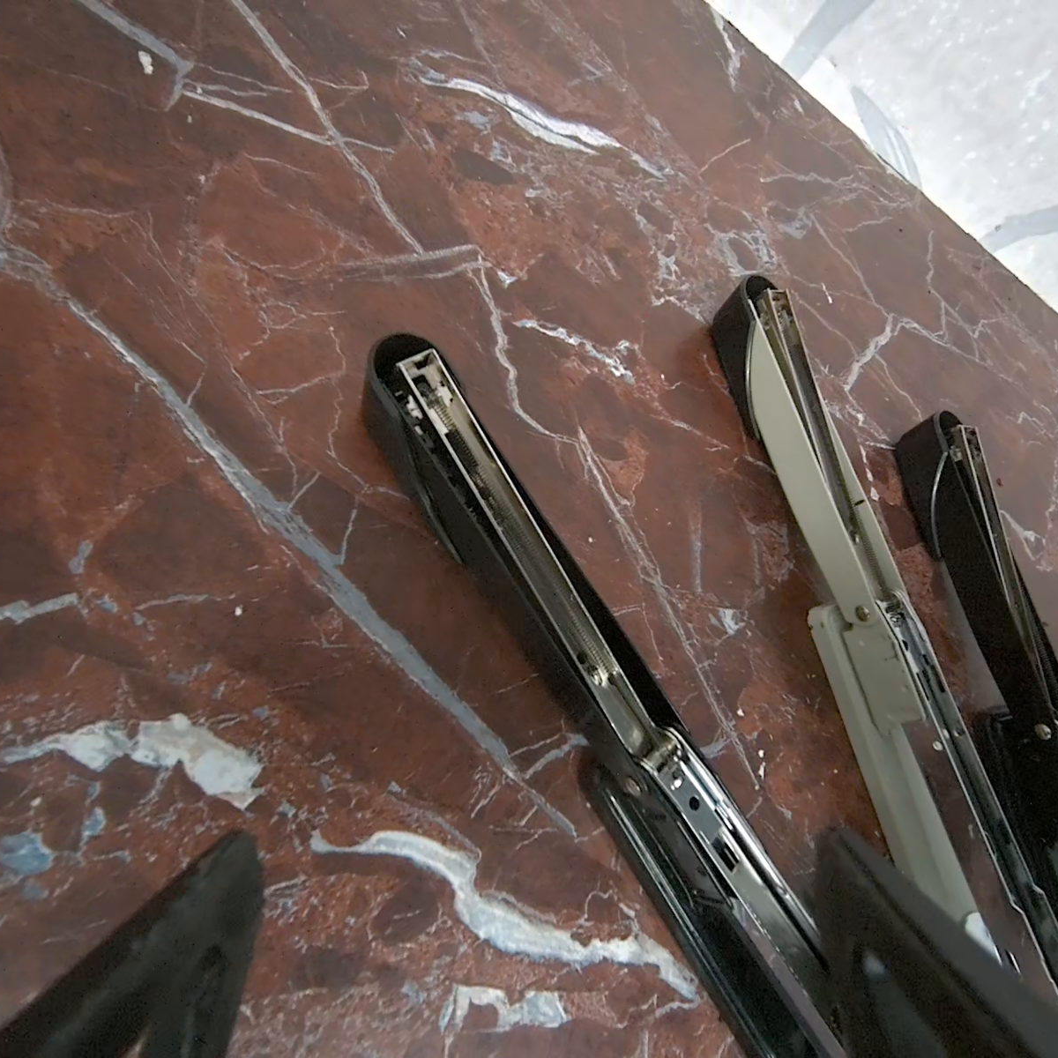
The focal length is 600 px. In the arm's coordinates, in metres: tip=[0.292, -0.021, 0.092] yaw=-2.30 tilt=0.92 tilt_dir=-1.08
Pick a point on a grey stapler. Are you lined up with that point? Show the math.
Grey stapler: pixel (829, 513)
Spot straight below the gripper: (404, 831)
Offset right in the image ≈ 0.158 m
Offset up in the image ≈ 0.107 m
Image right, in the arm's axes = (cos(yaw), sin(yaw)) = (cos(-2.30), sin(-2.30)) = (-0.666, -0.746)
Image up, in the arm's axes = (-sin(yaw), cos(yaw)) = (0.746, -0.666)
Move = offset right * image right + offset up * image up = 0.158 * (-0.666, -0.746) + 0.107 * (0.746, -0.666) = (-0.025, -0.189) m
New position = tip + move = (0.292, -0.021) + (-0.025, -0.189) = (0.267, -0.210) m
Length of the move = sqrt((-0.025)^2 + (-0.189)^2) = 0.191 m
Lined up (within 0.02 m)? 0.191 >= 0.02, so no
